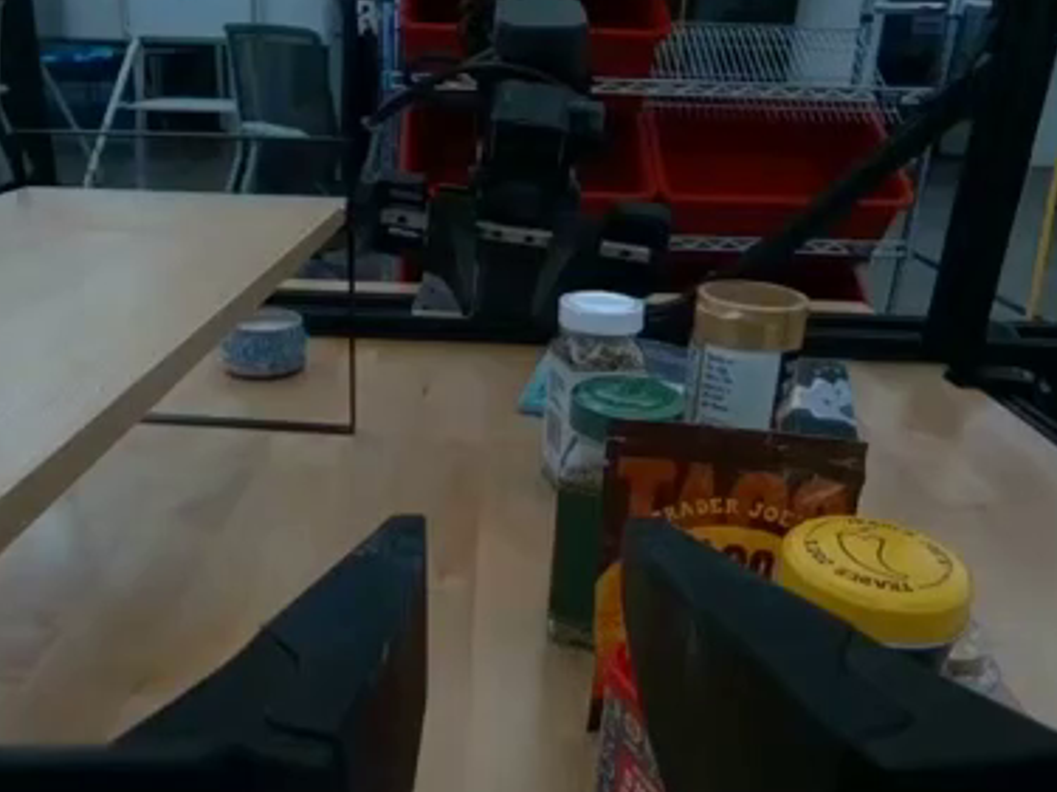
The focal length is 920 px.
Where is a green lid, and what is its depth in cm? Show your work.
Pixel: (644, 398)
Opposite edges: (573, 408), (683, 408)
Size in the image = 683 - 573 = 110 px
Actual size ≈ 4.3 cm
Depth = focal length · actual size / size in the image = 920 · 4.3 / 110 = 36.0 cm
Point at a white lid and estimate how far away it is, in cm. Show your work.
Pixel: (604, 314)
Opposite edges: (558, 308), (642, 319)
Size in the image = √((642 - 558)² + (319 - 308)²) = 85 px
Actual size ≈ 4.4 cm
Depth = focal length · actual size / size in the image = 920 · 4.4 / 85 = 47.6 cm
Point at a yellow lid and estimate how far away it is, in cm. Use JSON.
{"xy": [869, 567], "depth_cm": 23.9}
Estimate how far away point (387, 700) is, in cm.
7.3
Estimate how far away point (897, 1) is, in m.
2.236
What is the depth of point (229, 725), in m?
0.060
